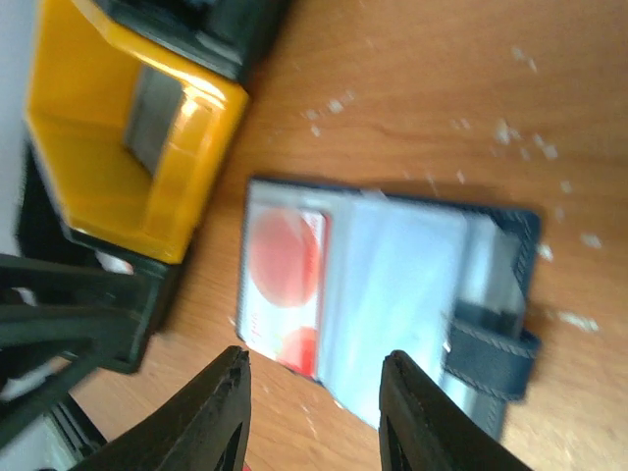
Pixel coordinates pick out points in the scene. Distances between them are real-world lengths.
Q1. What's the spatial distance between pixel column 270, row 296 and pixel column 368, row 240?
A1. 7.3 cm

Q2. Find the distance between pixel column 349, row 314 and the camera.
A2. 17.2 cm

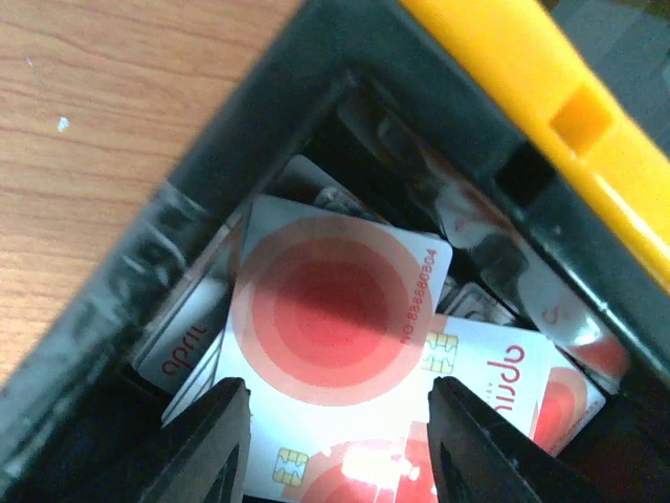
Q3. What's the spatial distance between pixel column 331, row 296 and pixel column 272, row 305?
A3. 1.7 cm

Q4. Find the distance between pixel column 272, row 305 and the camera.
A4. 11.4 cm

